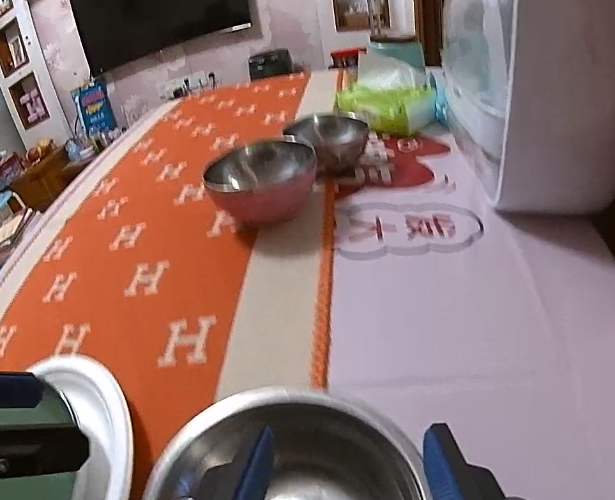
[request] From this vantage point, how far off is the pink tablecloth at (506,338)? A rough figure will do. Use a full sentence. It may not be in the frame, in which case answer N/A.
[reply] The distance from the camera to the pink tablecloth at (506,338) is 259 millimetres.
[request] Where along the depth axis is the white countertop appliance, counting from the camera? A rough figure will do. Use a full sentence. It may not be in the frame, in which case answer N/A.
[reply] Along the camera's viewing axis, the white countertop appliance is 267 millimetres out.
